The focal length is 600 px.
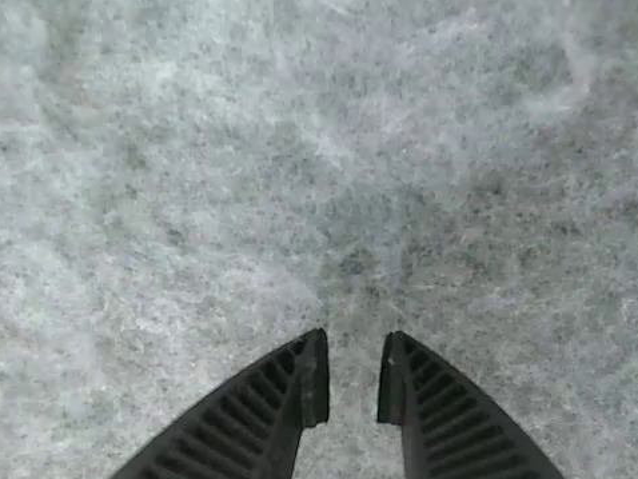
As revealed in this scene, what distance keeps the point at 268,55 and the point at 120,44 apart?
0.102 ft

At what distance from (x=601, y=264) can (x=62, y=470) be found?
0.133 metres

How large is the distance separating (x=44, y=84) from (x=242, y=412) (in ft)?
0.271

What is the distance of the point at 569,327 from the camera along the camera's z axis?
0.439ft

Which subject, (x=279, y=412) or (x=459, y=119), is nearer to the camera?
(x=279, y=412)

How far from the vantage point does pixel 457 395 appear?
108mm

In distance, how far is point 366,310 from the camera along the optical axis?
0.136 m

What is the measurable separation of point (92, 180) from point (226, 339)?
45mm

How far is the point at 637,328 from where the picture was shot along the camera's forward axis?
13.3 cm

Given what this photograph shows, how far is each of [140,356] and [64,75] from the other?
0.063m

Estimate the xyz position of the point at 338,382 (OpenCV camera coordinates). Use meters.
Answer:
(0.004, 0.033, 0.138)

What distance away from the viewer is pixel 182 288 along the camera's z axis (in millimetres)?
138

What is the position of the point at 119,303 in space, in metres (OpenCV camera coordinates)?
(-0.044, 0.014, 0.139)

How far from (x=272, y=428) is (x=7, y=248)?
0.078 metres

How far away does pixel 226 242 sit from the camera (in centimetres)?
13.6

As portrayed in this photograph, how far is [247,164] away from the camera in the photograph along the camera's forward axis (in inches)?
5.25

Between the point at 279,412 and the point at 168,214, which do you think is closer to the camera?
the point at 279,412

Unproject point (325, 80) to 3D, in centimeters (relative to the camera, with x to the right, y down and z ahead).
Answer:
(0.1, -3.4, 13.0)

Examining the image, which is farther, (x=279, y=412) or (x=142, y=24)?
(x=142, y=24)

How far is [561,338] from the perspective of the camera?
134mm

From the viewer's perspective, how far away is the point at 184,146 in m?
0.134
